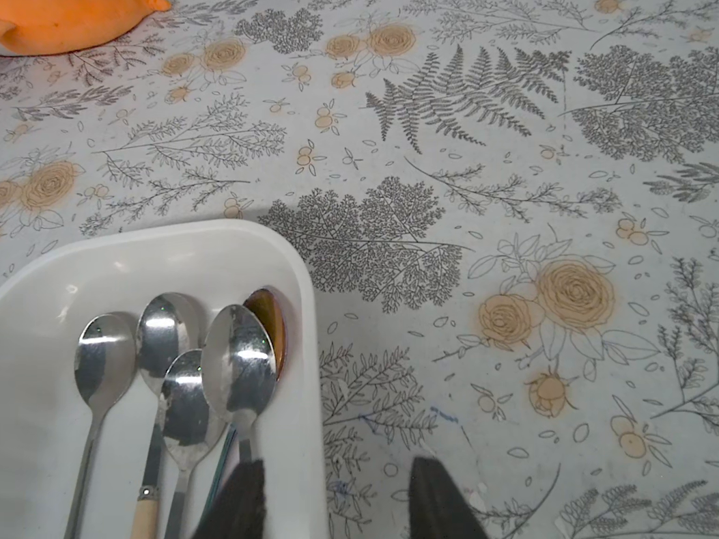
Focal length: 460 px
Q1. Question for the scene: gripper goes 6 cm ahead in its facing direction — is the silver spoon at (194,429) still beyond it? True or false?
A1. True.

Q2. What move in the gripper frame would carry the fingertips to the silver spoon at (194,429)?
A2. Left by 7 cm, down by 9 cm, forward by 9 cm.

